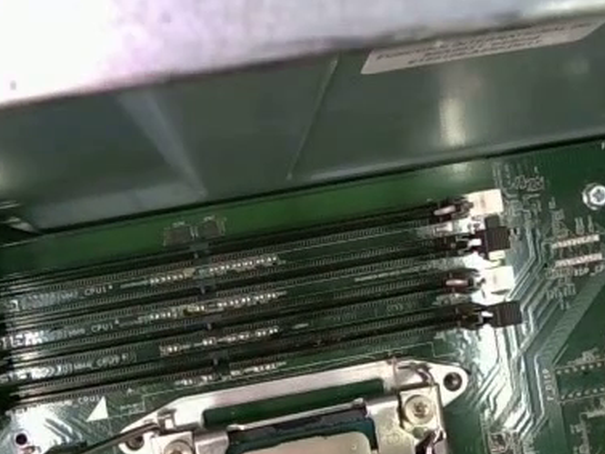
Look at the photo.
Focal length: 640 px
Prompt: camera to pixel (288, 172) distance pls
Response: Around 160 millimetres

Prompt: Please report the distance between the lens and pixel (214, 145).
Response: Around 114 millimetres

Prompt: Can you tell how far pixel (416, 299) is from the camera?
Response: Around 186 millimetres

